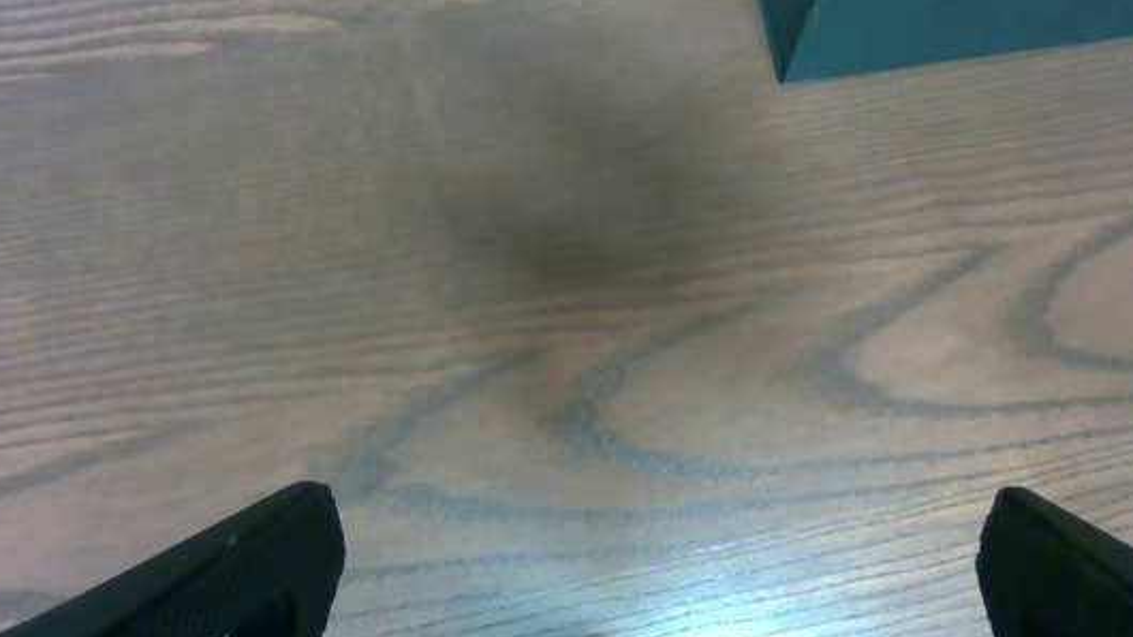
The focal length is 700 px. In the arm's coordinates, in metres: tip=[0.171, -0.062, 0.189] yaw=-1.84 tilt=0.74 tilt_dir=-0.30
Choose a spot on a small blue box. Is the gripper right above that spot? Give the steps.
Small blue box: at (866, 20)
Where the gripper would land: (635, 493)
Offset right in the picture ≈ 0.093 m
Offset up in the picture ≈ 0.193 m
Picture right, in the arm's axes = (cos(yaw), sin(yaw)) = (cos(-1.84), sin(-1.84)) = (-0.266, -0.964)
Picture up, in the arm's axes = (-sin(yaw), cos(yaw)) = (0.964, -0.266)
Move = offset right * picture right + offset up * picture up = 0.093 * (-0.266, -0.964) + 0.193 * (0.964, -0.266) = (0.161, -0.141) m
Goal = tip + move = (0.171, -0.062) + (0.161, -0.141) = (0.332, -0.203) m
Distance to move = sqrt(0.161^2 + (-0.141)^2) = 0.214 m
Lined up (within 0.02 m)? 0.214 >= 0.02, so no
